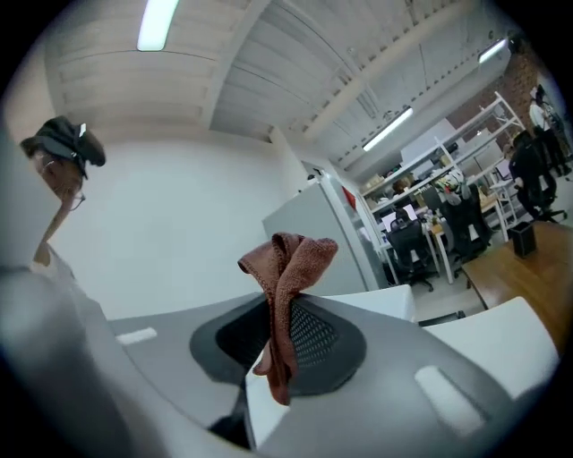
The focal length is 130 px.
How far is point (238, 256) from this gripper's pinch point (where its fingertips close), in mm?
868

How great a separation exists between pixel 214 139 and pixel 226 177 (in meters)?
0.561

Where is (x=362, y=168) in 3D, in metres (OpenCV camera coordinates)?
(1.940, -1.460, 2.982)

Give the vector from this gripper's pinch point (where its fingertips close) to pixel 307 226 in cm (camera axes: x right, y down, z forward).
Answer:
(13.3, -5.2, 64.2)

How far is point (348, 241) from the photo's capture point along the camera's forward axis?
1.996 feet

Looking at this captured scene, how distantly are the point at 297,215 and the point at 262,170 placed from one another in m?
0.896

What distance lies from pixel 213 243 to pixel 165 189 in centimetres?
55.4

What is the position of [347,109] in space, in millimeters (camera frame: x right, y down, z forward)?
(1022, -1905, 1672)

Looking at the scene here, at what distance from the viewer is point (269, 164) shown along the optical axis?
1.538 metres

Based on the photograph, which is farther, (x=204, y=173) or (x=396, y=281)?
(x=396, y=281)

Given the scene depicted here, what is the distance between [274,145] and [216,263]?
5.475 ft

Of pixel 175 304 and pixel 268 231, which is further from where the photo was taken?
pixel 268 231

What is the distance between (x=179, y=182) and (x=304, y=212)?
95.9 cm

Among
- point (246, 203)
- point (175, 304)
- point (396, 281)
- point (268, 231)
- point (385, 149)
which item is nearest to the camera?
point (175, 304)

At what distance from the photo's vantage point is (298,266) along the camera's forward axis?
9.5 cm

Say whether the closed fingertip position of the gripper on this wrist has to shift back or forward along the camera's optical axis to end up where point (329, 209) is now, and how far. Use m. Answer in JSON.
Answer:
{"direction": "forward", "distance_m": 0.557}

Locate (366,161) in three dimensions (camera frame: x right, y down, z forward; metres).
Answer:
(2.032, -1.624, 2.880)

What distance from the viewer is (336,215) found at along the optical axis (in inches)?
25.29

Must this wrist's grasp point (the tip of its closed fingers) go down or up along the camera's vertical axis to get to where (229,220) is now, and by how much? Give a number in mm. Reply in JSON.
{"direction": "up", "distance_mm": 99}

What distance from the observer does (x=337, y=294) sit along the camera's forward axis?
2.098 ft

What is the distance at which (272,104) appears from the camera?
1359 millimetres

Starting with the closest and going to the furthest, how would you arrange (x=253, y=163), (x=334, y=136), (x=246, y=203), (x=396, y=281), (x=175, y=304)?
(x=175, y=304), (x=246, y=203), (x=253, y=163), (x=396, y=281), (x=334, y=136)

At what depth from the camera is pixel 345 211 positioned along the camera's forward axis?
23.69 inches

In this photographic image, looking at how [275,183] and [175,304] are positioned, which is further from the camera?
[275,183]

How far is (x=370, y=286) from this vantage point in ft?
1.773

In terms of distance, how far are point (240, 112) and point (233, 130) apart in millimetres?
269

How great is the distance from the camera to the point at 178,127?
3.350 feet
